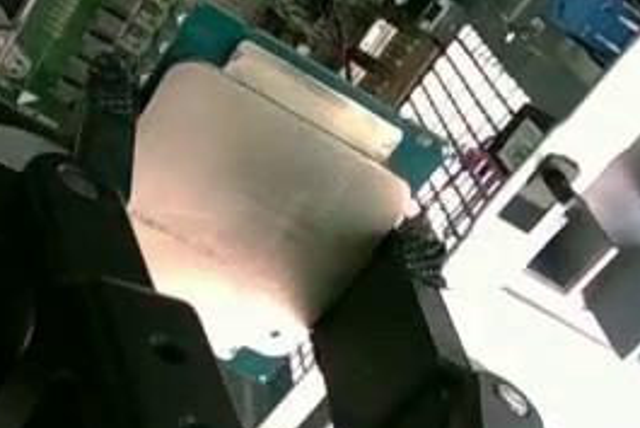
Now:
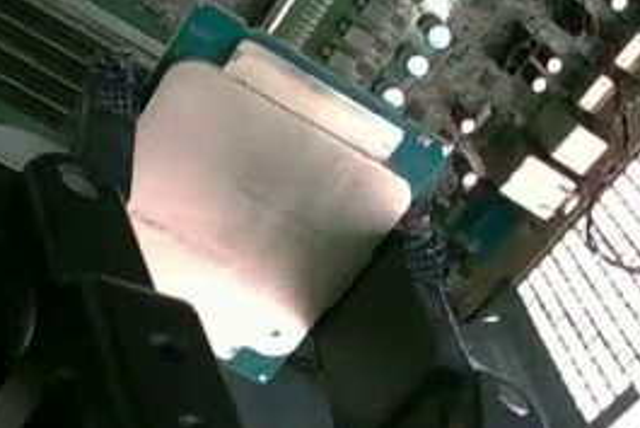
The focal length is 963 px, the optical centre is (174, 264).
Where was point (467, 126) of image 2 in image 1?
hidden
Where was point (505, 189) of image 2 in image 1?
hidden
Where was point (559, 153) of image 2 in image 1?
hidden
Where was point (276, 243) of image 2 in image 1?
moved
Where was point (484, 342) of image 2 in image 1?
hidden
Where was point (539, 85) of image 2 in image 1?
hidden
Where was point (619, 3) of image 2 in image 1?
out of view
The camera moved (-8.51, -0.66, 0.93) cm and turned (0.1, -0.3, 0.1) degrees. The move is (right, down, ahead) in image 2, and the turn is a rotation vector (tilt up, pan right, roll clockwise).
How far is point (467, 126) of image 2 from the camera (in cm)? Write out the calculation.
In image 1: hidden, so can't triangulate
Depth by eye ≈ 34.4 cm
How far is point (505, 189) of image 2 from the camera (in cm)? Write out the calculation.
In image 1: hidden, so can't triangulate
Depth by eye ≈ 33.7 cm
